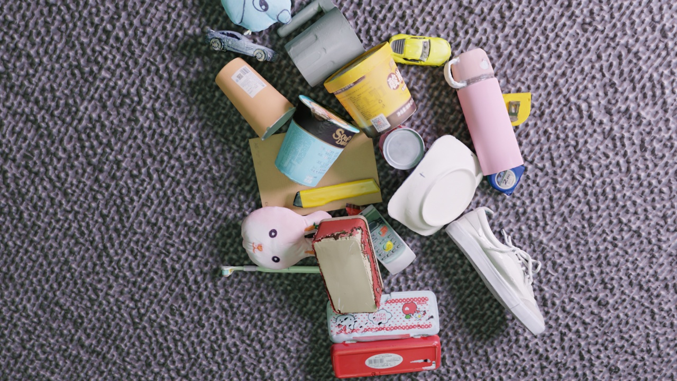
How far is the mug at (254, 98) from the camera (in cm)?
79.4
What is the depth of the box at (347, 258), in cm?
81.2
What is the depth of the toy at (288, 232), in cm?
84.4
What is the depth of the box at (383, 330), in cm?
87.9
